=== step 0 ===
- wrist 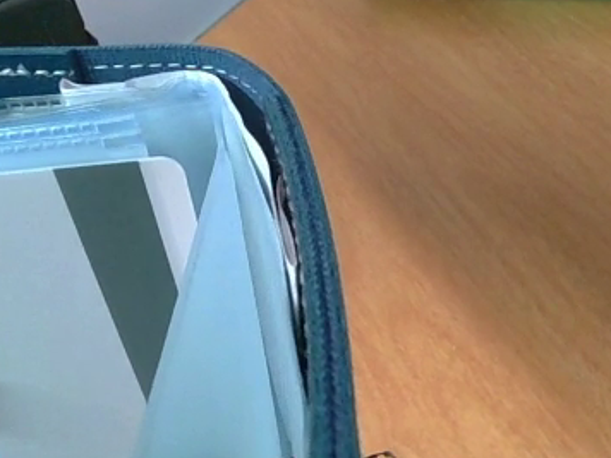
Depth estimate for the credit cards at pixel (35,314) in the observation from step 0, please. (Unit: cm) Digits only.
11.9
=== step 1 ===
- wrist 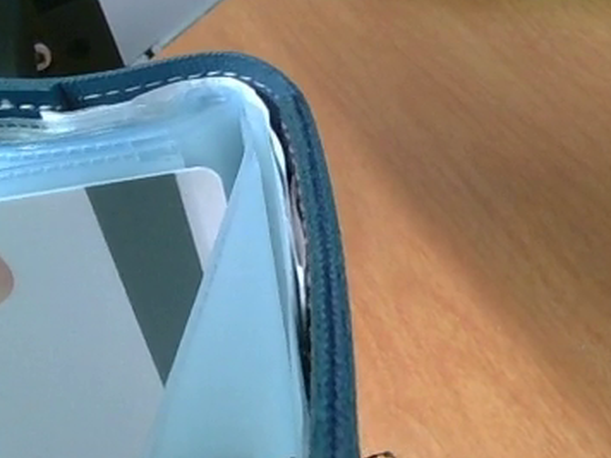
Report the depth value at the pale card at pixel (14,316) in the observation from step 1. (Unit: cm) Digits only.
12.7
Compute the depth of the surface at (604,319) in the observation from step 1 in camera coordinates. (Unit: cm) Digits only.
34.1
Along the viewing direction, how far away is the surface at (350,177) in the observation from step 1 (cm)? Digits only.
46.3
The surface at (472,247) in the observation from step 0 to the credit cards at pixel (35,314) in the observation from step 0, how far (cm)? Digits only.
31.7
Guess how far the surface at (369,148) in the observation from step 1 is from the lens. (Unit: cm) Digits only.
46.8
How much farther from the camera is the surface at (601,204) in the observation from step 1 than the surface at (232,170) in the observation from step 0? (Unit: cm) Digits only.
27.3
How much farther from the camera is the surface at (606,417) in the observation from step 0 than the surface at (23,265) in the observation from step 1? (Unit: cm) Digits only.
20.2
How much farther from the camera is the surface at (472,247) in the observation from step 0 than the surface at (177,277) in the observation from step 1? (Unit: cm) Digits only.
28.1
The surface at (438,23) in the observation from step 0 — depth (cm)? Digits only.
50.3
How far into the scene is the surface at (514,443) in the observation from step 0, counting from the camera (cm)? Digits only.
33.5
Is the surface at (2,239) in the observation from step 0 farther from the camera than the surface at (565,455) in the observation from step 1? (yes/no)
No.
